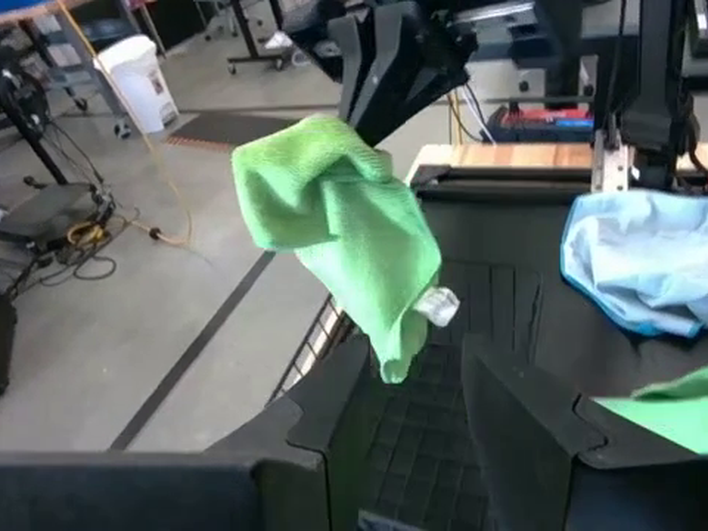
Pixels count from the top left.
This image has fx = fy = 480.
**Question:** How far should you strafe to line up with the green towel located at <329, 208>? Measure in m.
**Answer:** left 0.033

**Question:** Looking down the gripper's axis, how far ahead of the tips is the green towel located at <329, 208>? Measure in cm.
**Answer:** 14.0

